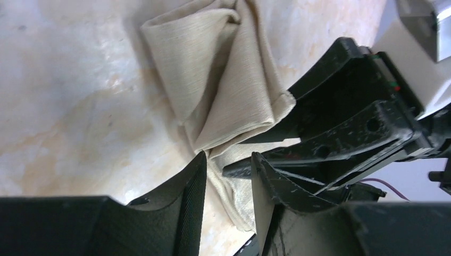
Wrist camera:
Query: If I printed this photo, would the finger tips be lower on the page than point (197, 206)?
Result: No.
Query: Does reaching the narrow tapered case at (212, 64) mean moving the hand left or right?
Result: Left.
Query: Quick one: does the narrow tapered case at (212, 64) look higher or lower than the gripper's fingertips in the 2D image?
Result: Higher.
